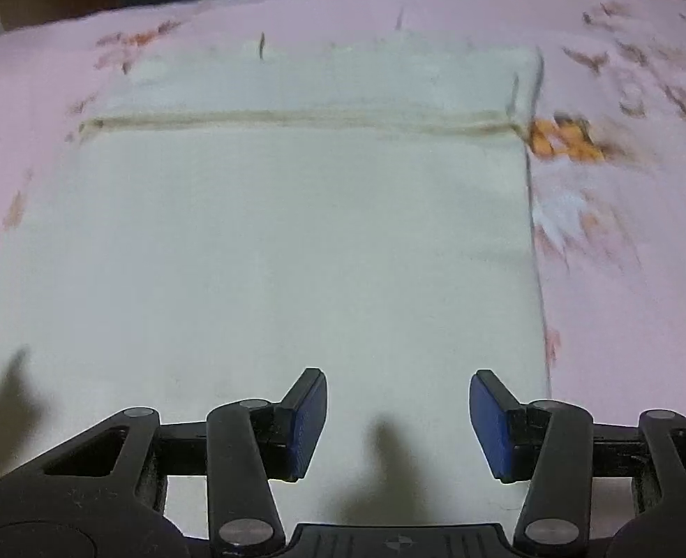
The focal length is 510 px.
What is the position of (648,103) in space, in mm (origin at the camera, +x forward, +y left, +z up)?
(372, -259, 149)

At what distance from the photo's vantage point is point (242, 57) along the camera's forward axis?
494 millimetres

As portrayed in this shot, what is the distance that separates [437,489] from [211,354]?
0.125 m

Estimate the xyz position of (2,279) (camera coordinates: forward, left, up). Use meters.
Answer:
(0.306, 0.237, -0.003)

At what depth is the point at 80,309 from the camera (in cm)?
27.9

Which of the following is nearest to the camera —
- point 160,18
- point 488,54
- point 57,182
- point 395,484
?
point 395,484

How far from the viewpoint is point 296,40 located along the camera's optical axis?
506 millimetres

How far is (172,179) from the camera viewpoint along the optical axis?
1.169 feet

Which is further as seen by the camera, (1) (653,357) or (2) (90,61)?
(2) (90,61)

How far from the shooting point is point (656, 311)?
23.0 cm

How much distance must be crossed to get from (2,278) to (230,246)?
0.174m

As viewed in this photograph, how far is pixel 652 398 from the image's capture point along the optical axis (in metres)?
0.198

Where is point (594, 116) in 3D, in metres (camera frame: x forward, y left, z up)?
(0.364, -0.198, 0.129)

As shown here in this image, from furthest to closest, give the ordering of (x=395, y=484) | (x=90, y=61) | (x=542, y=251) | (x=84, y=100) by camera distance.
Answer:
(x=90, y=61) → (x=84, y=100) → (x=542, y=251) → (x=395, y=484)

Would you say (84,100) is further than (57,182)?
Yes

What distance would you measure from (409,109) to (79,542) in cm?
37.4

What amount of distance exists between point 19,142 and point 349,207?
0.376m

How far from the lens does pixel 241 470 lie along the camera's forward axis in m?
0.077

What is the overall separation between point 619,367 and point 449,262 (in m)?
0.104

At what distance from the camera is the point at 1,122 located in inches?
19.36

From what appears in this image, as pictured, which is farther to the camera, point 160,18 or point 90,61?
point 160,18

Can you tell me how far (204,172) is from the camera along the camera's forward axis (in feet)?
1.166

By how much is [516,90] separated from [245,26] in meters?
0.340
